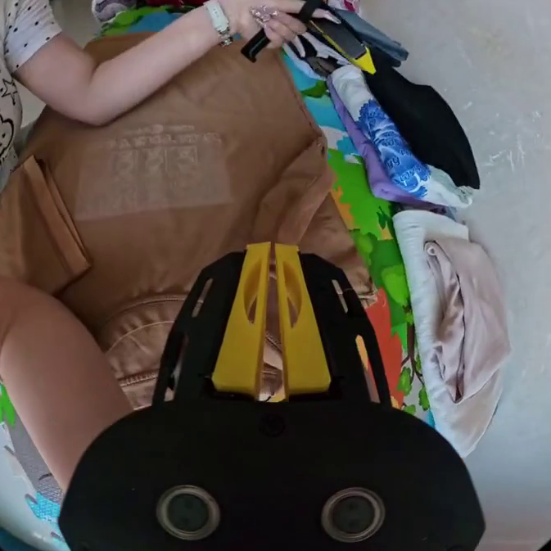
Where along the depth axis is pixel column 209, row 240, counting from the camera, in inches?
11.0 inches
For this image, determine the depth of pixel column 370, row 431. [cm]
4.6 centimetres
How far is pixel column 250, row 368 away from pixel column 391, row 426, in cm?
4.2 centimetres
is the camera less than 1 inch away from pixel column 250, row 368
no
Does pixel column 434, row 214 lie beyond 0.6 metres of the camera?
no
